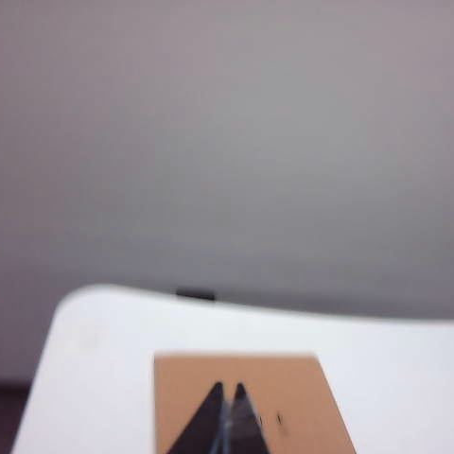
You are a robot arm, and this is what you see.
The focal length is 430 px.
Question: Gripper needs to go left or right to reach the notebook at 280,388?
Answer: right

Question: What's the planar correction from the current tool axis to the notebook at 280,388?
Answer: 0.018 m right, 0.277 m down

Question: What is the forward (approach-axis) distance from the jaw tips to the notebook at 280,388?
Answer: approximately 0.241 m

